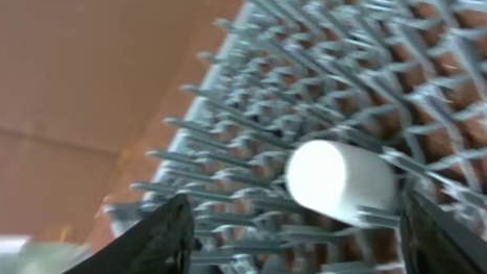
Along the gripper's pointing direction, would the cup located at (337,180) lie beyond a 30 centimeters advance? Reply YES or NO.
NO
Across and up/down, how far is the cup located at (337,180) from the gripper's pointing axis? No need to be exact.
right 4 centimeters, down 10 centimeters
